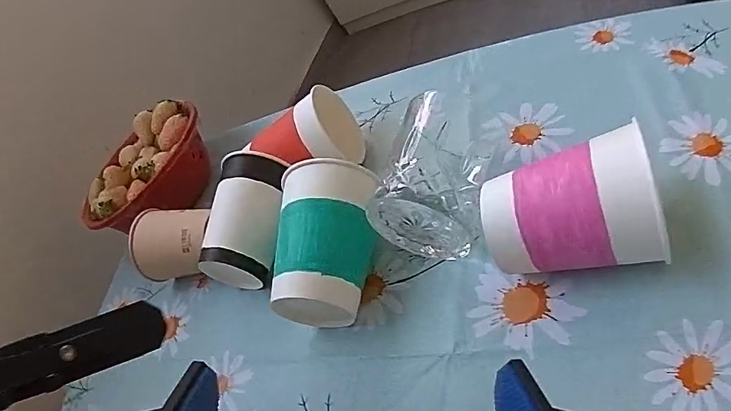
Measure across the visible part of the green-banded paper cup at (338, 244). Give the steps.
Actual size ≈ 6.0 cm
Edges: (278, 238), (374, 248)
Size in pixels = √((374 − 278)² + (248 − 238)²) = 97 px
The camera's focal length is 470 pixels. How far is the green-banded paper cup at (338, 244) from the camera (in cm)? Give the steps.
Distance from the camera = focal length × actual size / size in pixels = 470 × 6.0 / 97 = 29.1 cm
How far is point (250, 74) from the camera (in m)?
1.21
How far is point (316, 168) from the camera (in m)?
0.30
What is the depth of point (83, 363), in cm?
14.0
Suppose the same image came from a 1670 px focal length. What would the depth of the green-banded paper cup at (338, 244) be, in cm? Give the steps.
Distance from the camera = focal length × actual size / size in pixels = 1670 × 6.0 / 97 = 103.3 cm
